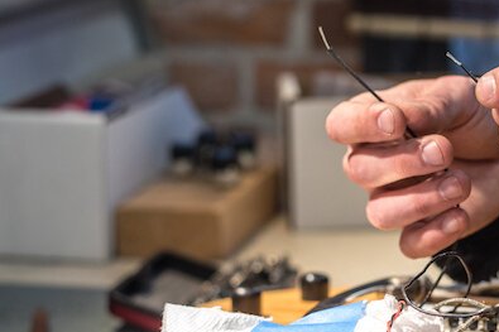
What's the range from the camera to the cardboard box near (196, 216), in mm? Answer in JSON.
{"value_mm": 2071}
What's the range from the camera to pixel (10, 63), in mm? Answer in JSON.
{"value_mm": 2237}
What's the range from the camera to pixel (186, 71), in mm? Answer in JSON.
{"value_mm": 2661}
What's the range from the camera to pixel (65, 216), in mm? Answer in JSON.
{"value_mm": 2053}
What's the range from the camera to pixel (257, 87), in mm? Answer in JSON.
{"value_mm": 2651}
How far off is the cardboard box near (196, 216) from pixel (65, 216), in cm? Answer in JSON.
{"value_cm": 14.1}
